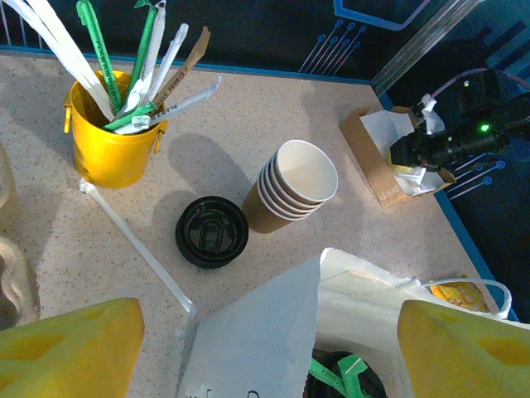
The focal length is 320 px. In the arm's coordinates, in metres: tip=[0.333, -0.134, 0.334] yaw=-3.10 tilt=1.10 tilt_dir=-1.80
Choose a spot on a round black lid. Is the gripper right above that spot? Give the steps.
Round black lid: pixel (212, 227)
Going straight down, the gripper lands at: (128, 375)
Offset right in the image ≈ 0.063 m
Offset up in the image ≈ 0.175 m
Image right, in the arm's axes = (cos(yaw), sin(yaw)) = (cos(-3.10), sin(-3.10)) = (-0.999, -0.042)
Image up, in the arm's axes = (-sin(yaw), cos(yaw)) = (0.042, -0.999)
Move = offset right · image right + offset up · image up = 0.063 · (-0.999, -0.042) + 0.175 · (0.042, -0.999) = (-0.056, -0.177) m
New position = tip + move = (0.333, -0.134) + (-0.056, -0.177) = (0.277, -0.311) m
Length of the move = √((-0.056)² + (-0.177)²) = 0.186 m
Lined up (within 0.02 m)? 0.186 ≥ 0.02, so no
